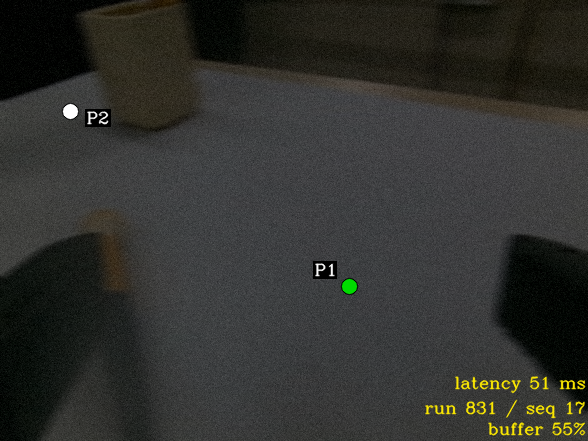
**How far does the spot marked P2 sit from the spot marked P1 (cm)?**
Somewhere around 41.7 centimeters.

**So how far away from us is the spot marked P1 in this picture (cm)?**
21.8 centimeters or so.

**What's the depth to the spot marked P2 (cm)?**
About 46.0 centimeters.

